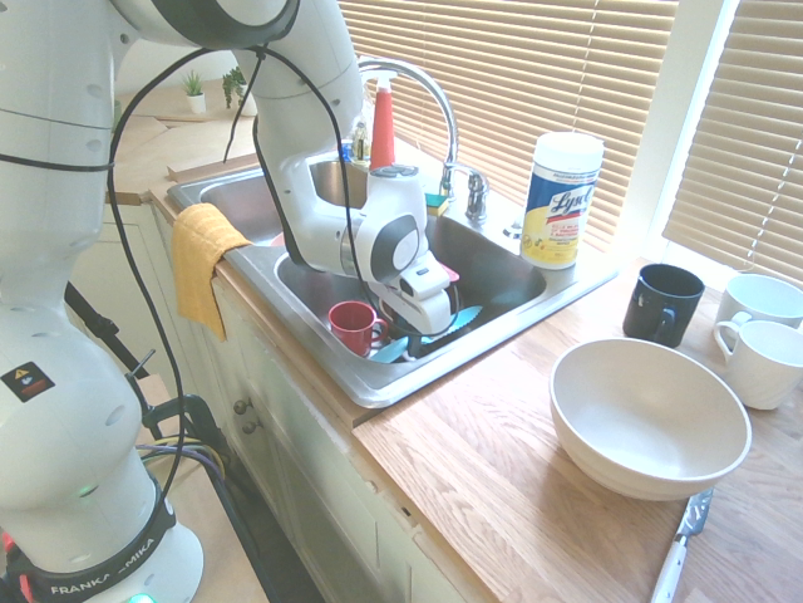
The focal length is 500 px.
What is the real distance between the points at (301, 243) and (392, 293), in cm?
20.9
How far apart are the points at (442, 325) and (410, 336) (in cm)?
10.2
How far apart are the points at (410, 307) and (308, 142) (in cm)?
35.4
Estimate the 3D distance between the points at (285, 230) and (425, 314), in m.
0.236
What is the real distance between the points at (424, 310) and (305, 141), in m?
0.327
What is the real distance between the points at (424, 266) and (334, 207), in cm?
16.4
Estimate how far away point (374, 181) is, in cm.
67.6
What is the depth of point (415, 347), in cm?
87.9
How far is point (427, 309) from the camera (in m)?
0.737
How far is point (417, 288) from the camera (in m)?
0.726
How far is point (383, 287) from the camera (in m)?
0.850
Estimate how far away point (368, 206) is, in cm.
65.7
